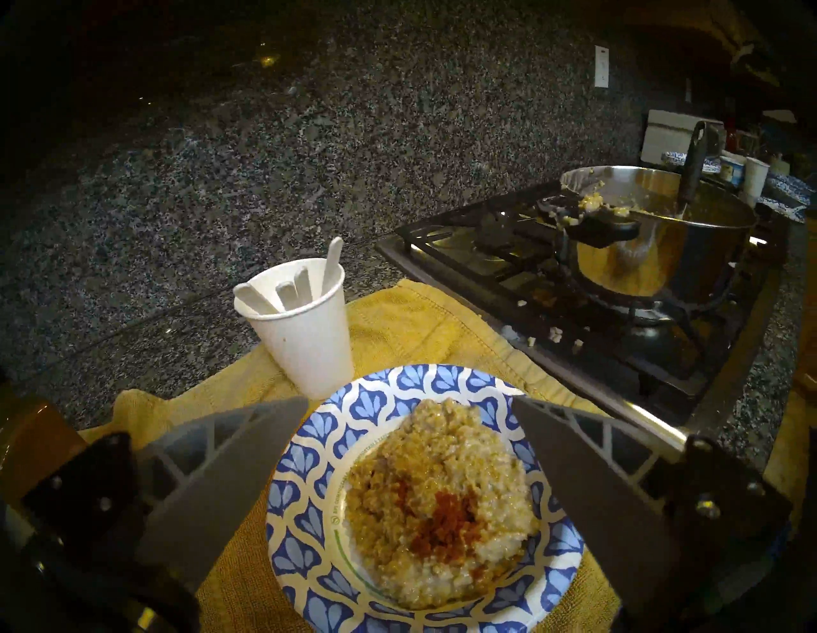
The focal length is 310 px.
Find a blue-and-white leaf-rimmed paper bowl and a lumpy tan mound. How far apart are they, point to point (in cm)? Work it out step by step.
Blue-and-white leaf-rimmed paper bowl: at (311, 446), depth: about 19.9 cm
Lumpy tan mound: at (446, 485), depth: about 18.0 cm
Difference in the image plane: about 8.8 cm
Depth difference = 19.9 - 18.0 = 1.9 cm
Total distance = sqrt(difference in the image plane^2 + depth difference^2) = sqrt(8.8^2 + 1.9^2) = 9.0 cm
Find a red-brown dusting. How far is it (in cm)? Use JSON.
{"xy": [446, 517], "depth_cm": 16.3}
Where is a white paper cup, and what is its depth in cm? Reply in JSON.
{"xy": [305, 337], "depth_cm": 22.9}
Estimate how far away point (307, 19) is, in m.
0.368
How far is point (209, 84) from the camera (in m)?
0.352
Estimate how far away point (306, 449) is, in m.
0.196
